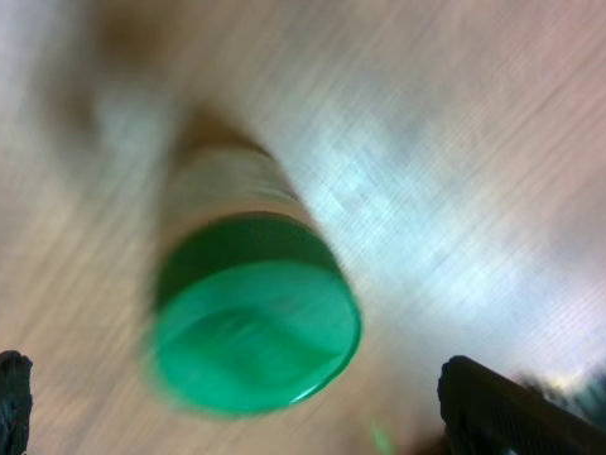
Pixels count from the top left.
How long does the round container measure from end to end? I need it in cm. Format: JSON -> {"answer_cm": 10}
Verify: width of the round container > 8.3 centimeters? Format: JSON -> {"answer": false}
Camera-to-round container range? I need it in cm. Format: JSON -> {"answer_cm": 11}
